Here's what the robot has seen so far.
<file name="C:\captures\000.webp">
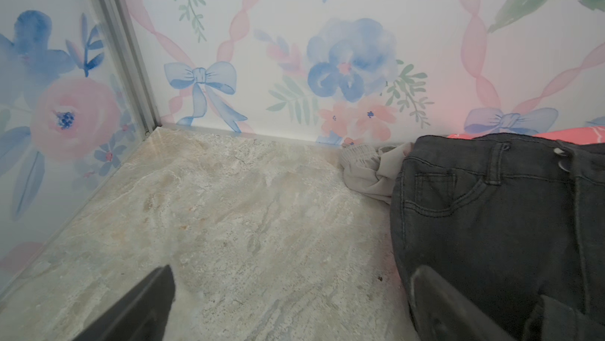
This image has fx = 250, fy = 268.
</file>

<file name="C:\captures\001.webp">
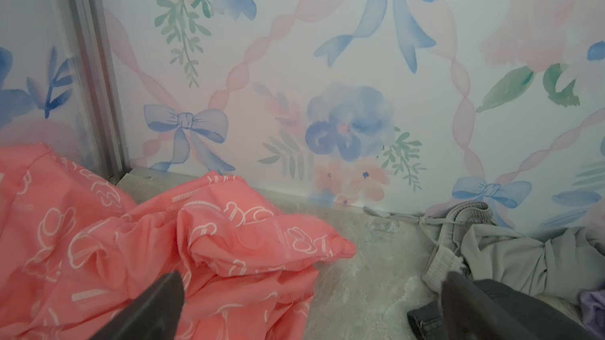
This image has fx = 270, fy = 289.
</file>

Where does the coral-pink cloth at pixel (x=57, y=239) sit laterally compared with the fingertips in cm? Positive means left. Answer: +26.5
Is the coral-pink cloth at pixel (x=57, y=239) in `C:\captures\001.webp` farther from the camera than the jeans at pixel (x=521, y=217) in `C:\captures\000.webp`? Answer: yep
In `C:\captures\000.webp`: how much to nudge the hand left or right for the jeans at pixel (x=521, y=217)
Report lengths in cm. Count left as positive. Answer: -20.9
